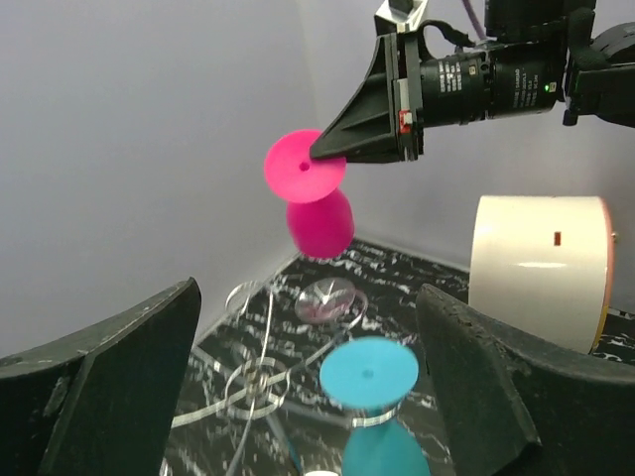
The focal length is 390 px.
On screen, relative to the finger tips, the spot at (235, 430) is lower.
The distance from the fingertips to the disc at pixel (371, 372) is 6.9 inches.
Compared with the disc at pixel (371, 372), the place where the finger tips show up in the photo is higher.
